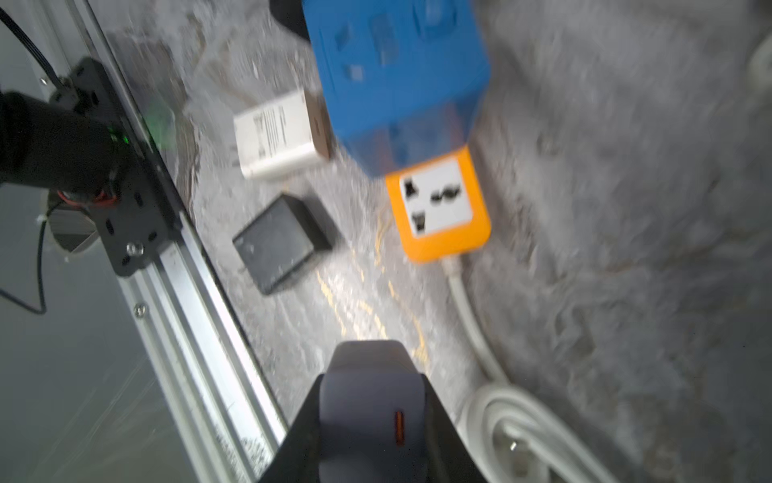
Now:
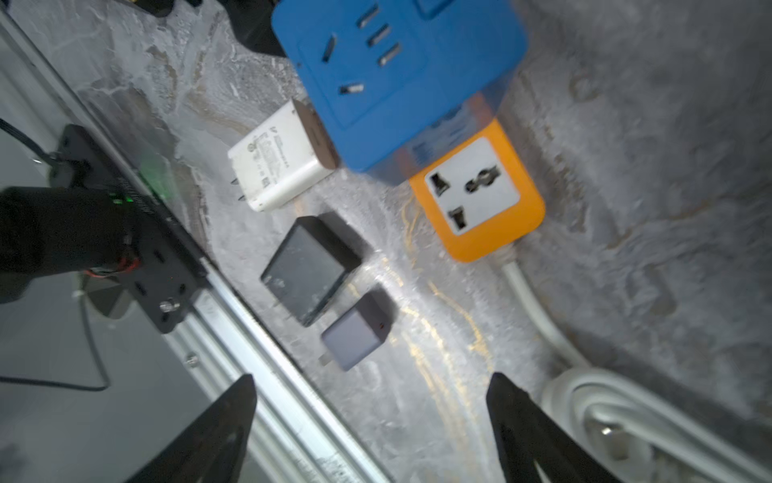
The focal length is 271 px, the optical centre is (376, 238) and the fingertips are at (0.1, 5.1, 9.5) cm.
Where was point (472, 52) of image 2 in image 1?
[450, 67]
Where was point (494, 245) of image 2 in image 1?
[443, 252]
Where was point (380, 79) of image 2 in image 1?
[377, 70]
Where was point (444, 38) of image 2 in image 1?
[432, 48]
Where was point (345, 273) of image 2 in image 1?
[314, 253]
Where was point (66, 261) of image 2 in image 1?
[47, 175]
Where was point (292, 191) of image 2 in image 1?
[284, 168]
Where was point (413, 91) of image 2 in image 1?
[401, 85]
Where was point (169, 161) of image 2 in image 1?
[176, 116]
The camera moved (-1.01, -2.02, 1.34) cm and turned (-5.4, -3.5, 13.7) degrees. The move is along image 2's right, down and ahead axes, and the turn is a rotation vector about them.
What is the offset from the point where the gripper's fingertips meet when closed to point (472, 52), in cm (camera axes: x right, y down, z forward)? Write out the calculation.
Match in image 1: (450, 67)
Lens distortion: small
Without the rotation = (450, 67) rotated by (5.4, 3.5, -13.7) degrees = (424, 10)
Parallax in x = 424 - 472 = -48 px
Pixels from centre = 424 - 376 = 48 px
Depth = (focal length × move right - pixels from centre × move ahead) / parallax = (271 × (-1.01) - 48 × 1.34) / (-48) = (-273.71 - 64.32) / (-48) = -338.03 / (-48) = 7.0 cm
Right of the camera ≈ 2.5 cm
Down from the camera ≈ -4.5 cm
Offset = (right, down, depth) - fingertips = (2.5, -4.5, 7.0) - (0.1, 5.1, 9.5) = (2.4, -9.6, -2.5) cm
Between the fingers? no
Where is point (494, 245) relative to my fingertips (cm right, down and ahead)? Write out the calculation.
Match in image 1: (443, 252)
Lens distortion: small
Without the rotation = (443, 252) rotated by (5.4, 3.5, -13.7) degrees = (459, 208)
Parallax in y = 208 - 245 = -37 px
Pixels from centre = 208 - 238 = -30 px
Depth = (focal length × move down - pixels from centre × move ahead) / parallax = (271 × (-2.02) - (-30) × 1.34) / (-37) = (-547.42 - (-40.2)) / (-37) = -507.22 / (-37) = 13.7 cm
Right of the camera = (x - centre x) × depth / focal length = (494 - 376) × 13.7 / 271 = 6.0 cm
Down from the camera = (y - centre y) × depth / focal length = (245 - 238) × 13.7 / 271 = 0.4 cm
Offset = (right, down, depth) - fingertips = (6.0, 0.4, 13.7) - (0.1, 5.1, 9.5) = (5.9, -4.7, 4.2) cm
Between the fingers? no
